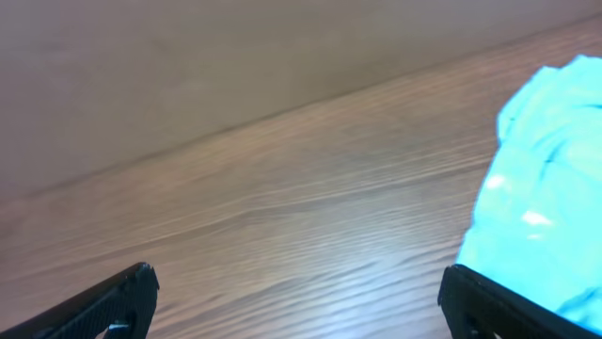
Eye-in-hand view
| end effector approach offset of the blue cloth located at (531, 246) (cm) | 17 |
| the blue cloth left/right of gripper | right |
